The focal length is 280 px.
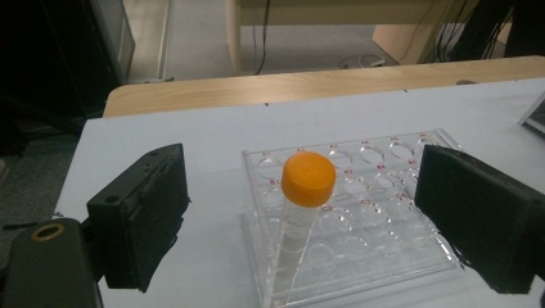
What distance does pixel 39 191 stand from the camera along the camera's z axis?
1.03 meters

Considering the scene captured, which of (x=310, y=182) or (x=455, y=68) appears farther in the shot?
(x=455, y=68)

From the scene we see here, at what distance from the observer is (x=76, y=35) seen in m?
1.05

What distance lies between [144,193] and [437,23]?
1.91 m

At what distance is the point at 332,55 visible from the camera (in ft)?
6.56

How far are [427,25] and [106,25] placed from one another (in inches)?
65.21

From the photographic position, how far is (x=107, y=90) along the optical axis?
49.57 inches

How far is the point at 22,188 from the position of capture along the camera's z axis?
1035 mm

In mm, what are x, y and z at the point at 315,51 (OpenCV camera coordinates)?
(315, -744, 2026)

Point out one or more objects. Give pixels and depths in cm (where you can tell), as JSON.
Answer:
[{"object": "clear plastic rack", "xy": [386, 212]}, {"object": "orange cap", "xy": [309, 177], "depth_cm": 10.6}]

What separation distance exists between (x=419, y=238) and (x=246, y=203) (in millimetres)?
135

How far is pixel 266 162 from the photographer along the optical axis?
0.590ft

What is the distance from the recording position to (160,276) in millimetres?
192

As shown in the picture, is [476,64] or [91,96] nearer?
[476,64]

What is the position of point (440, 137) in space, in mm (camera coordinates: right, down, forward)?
(125, -12, 207)

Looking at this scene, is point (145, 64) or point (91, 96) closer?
point (91, 96)

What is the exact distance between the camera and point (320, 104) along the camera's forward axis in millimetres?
352

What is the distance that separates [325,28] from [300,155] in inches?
99.17
